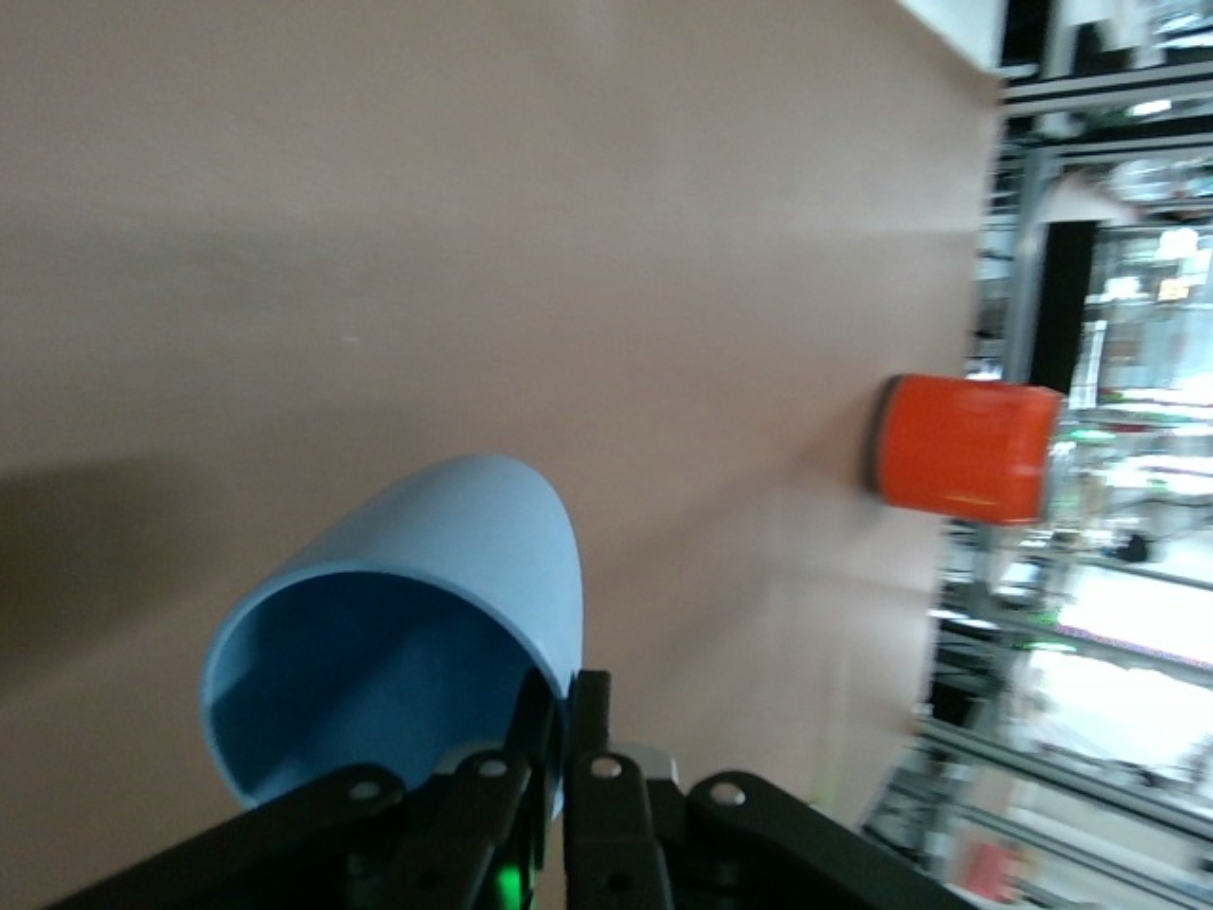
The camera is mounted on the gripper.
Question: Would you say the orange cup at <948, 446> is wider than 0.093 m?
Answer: Yes

